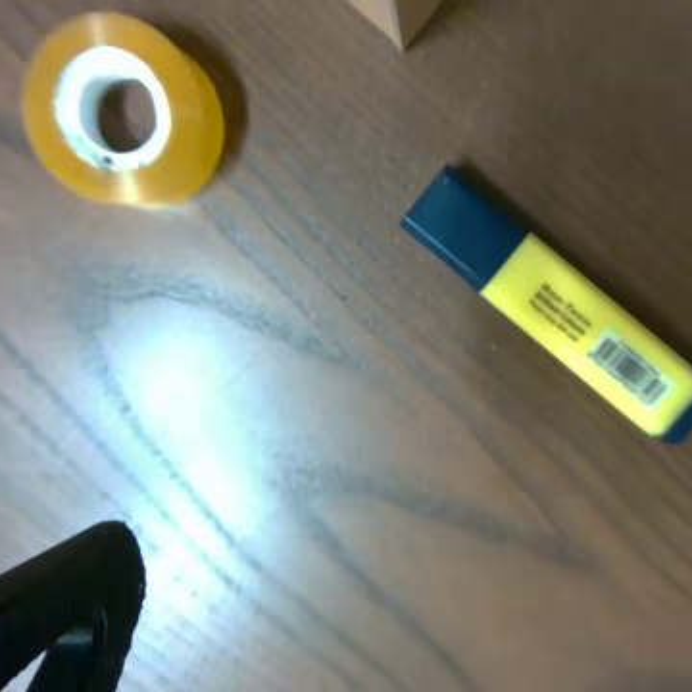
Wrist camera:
In this image, is the blue cap seen at (x=473, y=237) narrower than 0.9 cm? No.
How long is it, the blue cap seen at (x=473, y=237), in centimeters? 3.3 cm.
